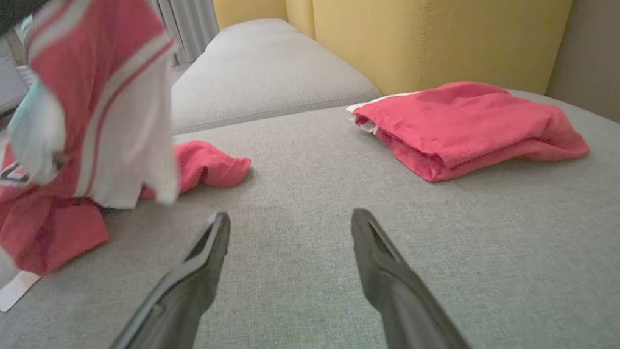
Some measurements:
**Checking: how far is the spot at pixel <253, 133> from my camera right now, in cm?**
Approximately 40.5 centimetres.

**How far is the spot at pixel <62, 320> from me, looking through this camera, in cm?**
Roughly 18.1 centimetres from the viewpoint.

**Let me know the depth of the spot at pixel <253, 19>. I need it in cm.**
Looks like 264.9 centimetres.

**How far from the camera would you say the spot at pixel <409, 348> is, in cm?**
6.4 centimetres or so.

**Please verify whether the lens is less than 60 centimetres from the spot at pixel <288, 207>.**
yes

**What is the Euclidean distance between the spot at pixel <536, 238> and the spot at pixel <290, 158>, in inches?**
~8.6 inches

